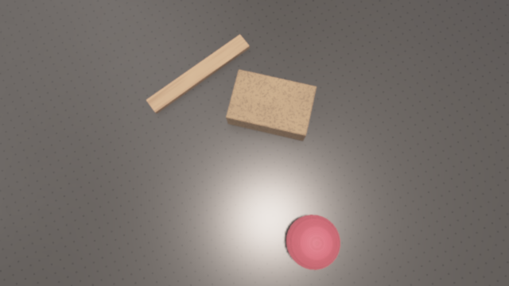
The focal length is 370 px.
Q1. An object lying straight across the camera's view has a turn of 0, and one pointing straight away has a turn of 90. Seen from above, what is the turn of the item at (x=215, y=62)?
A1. 37 degrees

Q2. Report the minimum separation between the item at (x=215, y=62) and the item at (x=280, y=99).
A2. 0.8 in

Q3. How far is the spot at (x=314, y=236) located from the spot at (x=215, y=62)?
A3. 7.1 in

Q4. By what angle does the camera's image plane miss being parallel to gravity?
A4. 78 degrees

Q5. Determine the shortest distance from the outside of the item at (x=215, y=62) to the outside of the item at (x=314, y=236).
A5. 6.0 in

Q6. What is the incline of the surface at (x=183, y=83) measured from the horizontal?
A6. 0 degrees

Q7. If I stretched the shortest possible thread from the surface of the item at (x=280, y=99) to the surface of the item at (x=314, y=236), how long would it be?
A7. 2.6 in

